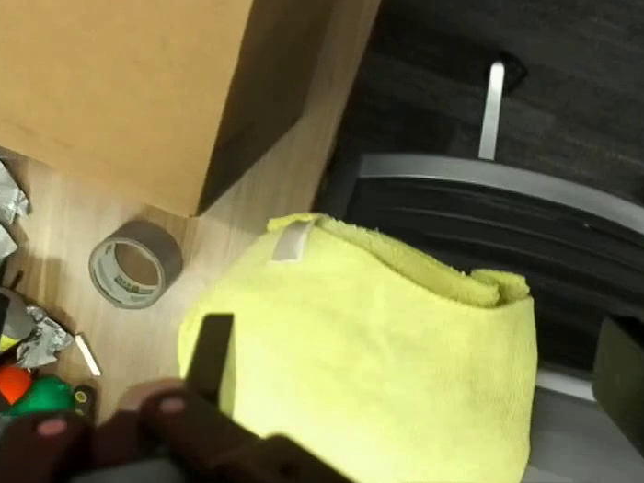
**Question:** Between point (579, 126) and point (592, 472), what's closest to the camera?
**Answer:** point (592, 472)

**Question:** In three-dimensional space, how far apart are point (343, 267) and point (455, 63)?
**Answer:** about 108.2 cm

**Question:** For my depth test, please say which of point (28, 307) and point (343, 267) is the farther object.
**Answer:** point (28, 307)

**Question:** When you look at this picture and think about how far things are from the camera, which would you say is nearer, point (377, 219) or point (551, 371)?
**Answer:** point (551, 371)

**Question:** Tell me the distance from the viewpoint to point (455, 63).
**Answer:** about 130.2 cm

